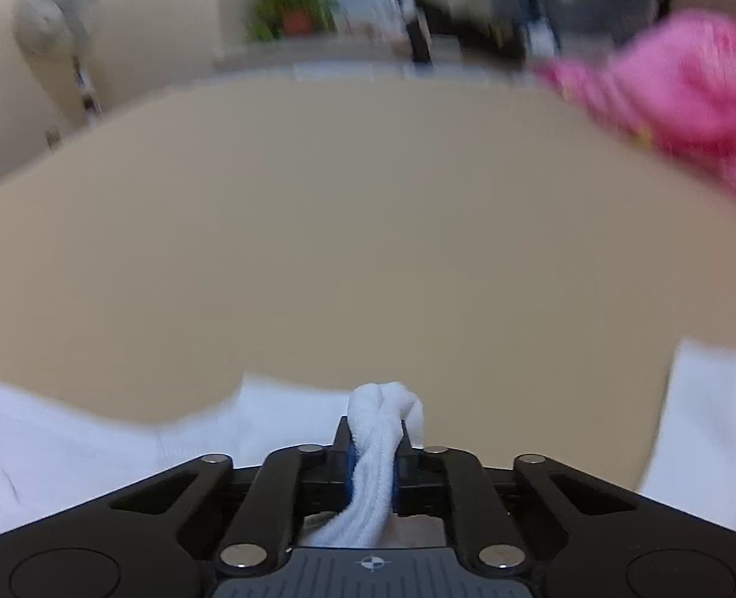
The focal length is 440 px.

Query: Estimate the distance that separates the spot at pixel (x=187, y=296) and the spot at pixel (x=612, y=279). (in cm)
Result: 34.3
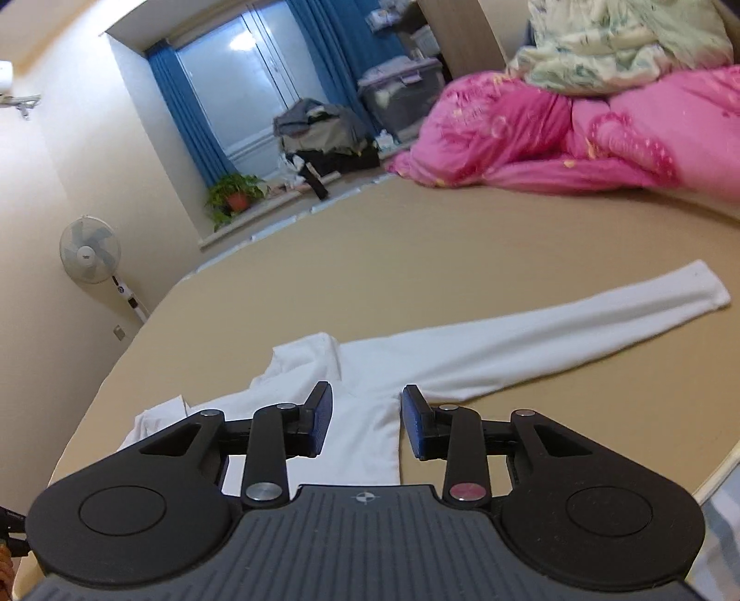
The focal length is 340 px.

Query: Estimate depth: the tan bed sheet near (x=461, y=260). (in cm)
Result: 62.5
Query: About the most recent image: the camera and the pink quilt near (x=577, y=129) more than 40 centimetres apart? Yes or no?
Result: Yes.
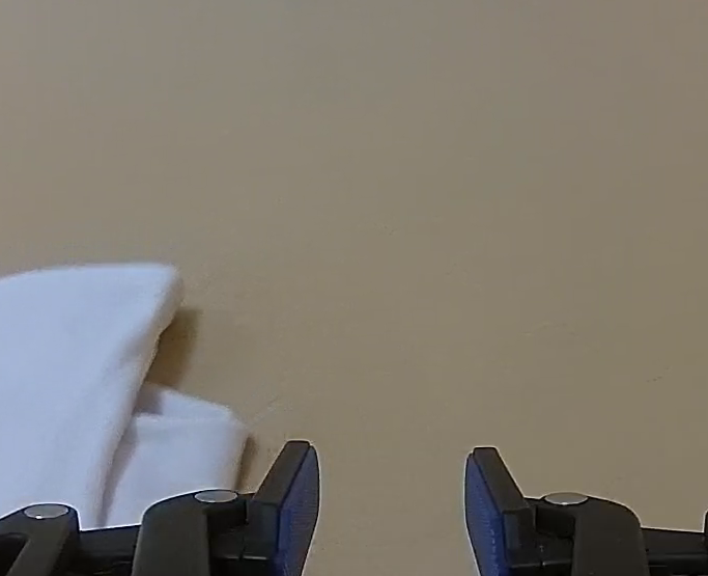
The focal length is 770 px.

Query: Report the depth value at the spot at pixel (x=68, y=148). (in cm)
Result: 46.6
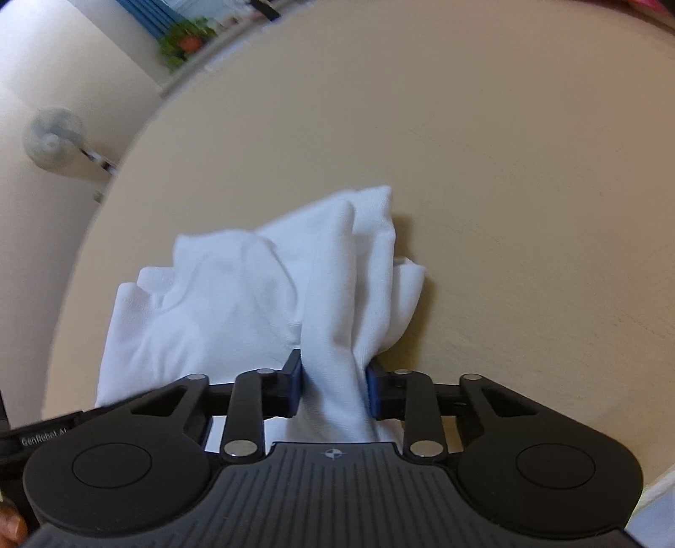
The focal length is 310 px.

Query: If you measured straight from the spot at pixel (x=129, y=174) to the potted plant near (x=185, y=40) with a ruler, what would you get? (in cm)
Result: 155.1
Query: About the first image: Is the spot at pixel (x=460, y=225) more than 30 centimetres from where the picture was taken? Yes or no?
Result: Yes.
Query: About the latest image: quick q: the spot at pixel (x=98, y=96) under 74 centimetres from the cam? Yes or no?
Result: No.
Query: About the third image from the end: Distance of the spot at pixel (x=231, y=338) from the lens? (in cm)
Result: 72.5
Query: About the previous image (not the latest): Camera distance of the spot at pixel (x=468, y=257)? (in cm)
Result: 33.8
